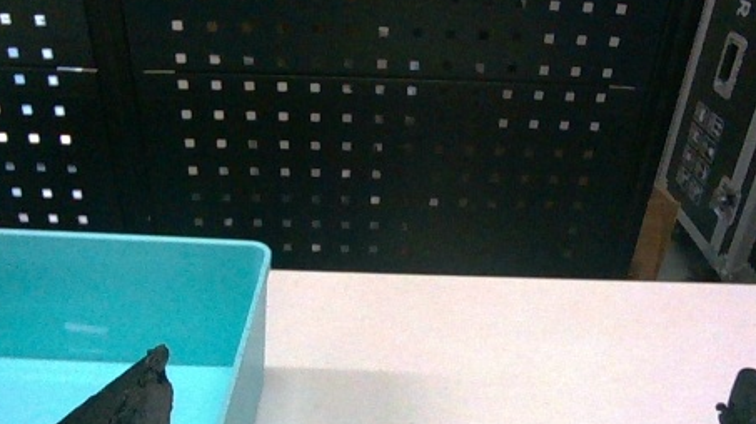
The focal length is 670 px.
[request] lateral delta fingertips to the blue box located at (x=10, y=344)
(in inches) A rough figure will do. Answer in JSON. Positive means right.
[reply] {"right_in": -11}
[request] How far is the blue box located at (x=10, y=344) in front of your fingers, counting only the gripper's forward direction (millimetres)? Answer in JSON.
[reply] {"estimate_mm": 272}
